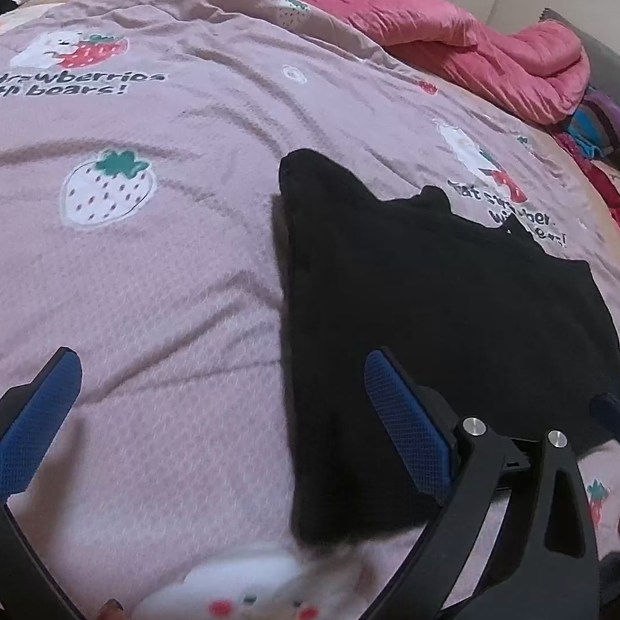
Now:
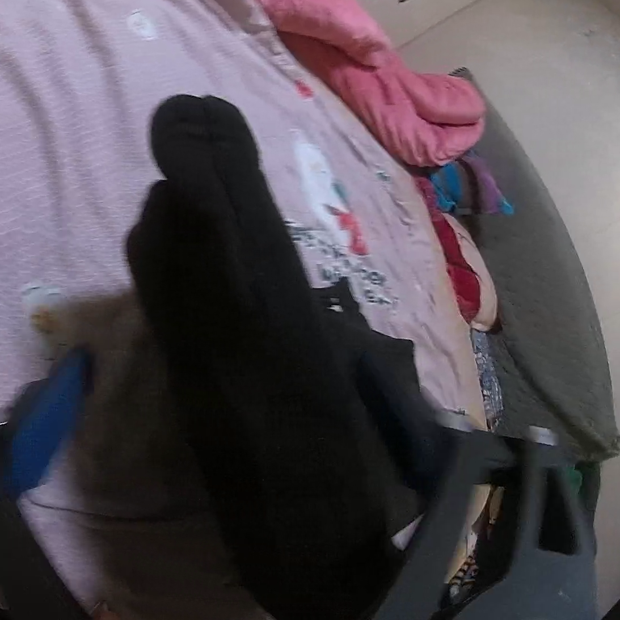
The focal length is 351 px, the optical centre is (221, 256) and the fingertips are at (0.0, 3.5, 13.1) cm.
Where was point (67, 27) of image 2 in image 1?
[249, 86]
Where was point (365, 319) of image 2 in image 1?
[540, 246]
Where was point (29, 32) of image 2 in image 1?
[227, 93]
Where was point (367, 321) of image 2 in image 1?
[543, 248]
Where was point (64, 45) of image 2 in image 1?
[256, 96]
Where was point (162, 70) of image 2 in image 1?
[324, 99]
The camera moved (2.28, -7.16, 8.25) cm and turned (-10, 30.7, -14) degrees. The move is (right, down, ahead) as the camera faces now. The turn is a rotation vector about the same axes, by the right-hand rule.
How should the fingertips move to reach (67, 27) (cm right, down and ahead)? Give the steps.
Same point in image 1: (249, 86)
Lens distortion: too large to triangulate
Depth by eye ≈ 19.2 cm
Right of the camera ≈ -10.9 cm
Down from the camera ≈ -16.3 cm
From the fingertips = (right, down, depth) - fingertips = (-10.9, -16.3, 19.2) - (0.0, 3.5, 13.1) = (-10.9, -19.8, 6.1) cm
Between the fingers? no
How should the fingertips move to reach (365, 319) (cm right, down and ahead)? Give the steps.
Same point in image 1: (540, 246)
Lens distortion: too large to triangulate
Depth by eye ≈ 32.7 cm
Right of the camera ≈ 14.5 cm
Down from the camera ≈ 6.3 cm
From the fingertips = (right, down, depth) - fingertips = (14.5, 6.3, 32.7) - (0.0, 3.5, 13.1) = (14.5, 2.8, 19.6) cm
Between the fingers? no
